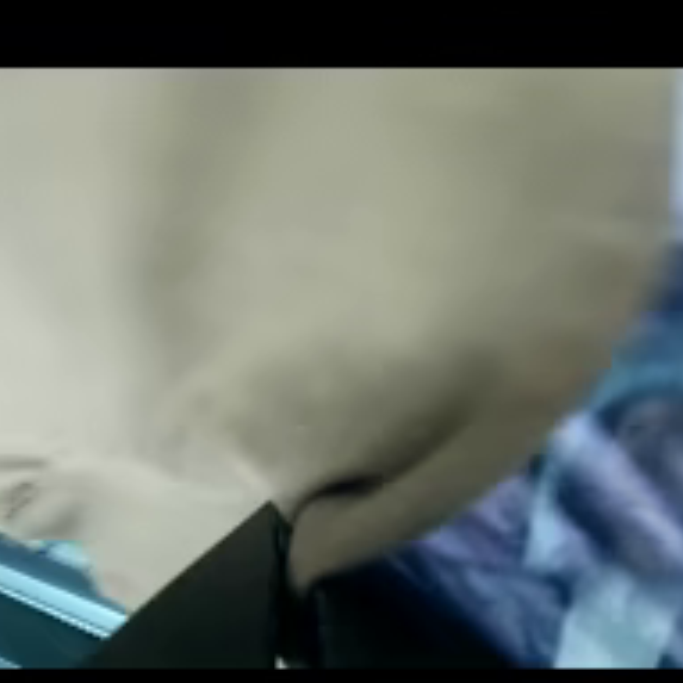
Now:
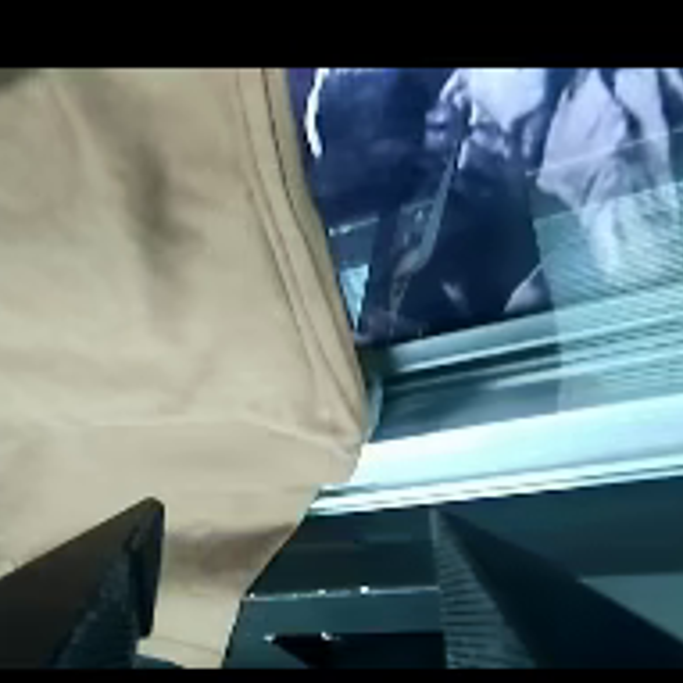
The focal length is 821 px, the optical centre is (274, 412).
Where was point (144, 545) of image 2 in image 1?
on the gripper
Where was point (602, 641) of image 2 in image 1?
on the gripper
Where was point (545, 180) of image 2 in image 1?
out of view
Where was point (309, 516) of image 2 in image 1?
out of view
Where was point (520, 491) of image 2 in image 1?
out of view
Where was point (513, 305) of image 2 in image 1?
out of view
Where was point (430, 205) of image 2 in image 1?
out of view
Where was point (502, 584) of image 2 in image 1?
on the gripper
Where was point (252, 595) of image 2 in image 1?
out of view
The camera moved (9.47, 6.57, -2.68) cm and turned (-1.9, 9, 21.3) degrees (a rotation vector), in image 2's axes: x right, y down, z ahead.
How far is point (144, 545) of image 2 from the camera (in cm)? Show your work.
Match in image 1: it moves with the camera, so can't triangulate
Depth ≈ 14.9 cm
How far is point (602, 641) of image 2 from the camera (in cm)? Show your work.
Match in image 1: it moves with the camera, so can't triangulate
Depth ≈ 10.6 cm
